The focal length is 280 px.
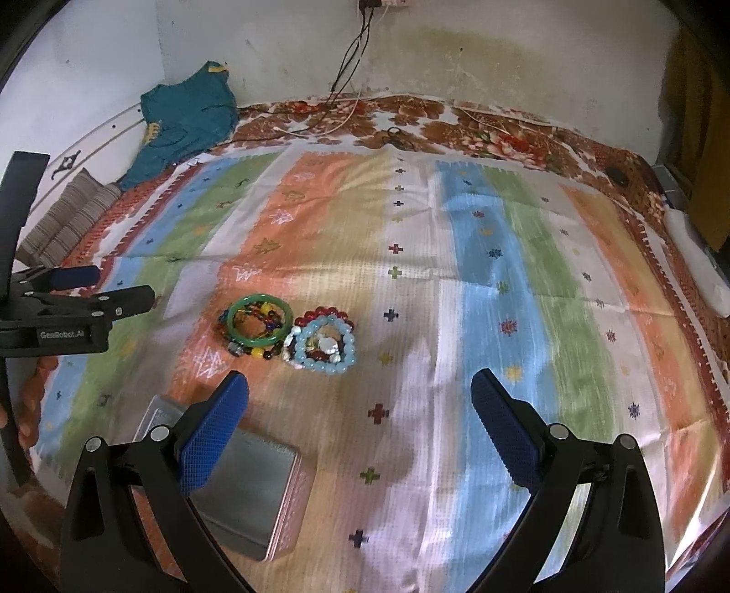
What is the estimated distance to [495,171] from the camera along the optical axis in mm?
557

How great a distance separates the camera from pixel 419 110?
2.366 feet

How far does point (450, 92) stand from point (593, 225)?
638mm

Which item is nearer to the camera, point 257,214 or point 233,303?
point 233,303

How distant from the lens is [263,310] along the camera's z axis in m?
0.323

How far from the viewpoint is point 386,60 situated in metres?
0.680

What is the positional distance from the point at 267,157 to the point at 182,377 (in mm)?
556

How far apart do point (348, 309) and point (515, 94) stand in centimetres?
94.3

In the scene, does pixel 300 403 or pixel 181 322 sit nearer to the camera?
pixel 300 403

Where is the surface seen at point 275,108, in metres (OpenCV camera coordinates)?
(-0.318, -0.679, 0.794)

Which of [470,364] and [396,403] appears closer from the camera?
[396,403]

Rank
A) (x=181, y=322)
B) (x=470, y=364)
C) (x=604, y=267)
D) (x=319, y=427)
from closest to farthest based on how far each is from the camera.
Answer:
(x=319, y=427)
(x=470, y=364)
(x=181, y=322)
(x=604, y=267)

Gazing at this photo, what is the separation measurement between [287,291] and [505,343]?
266 mm

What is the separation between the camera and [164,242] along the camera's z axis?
410 mm

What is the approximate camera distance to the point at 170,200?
0.518 m

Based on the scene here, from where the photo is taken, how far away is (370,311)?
1.046 ft

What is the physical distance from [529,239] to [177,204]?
70.8cm

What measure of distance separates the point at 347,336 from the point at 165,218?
0.489 metres

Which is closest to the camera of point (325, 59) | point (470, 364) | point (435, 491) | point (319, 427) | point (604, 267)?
point (435, 491)

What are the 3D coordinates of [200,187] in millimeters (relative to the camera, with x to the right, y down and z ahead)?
(-385, -261, 536)

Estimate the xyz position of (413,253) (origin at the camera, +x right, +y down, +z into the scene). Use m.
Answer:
(0.067, -0.061, 0.376)

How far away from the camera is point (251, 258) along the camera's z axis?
0.375 meters

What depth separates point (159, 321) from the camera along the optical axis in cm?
30.1
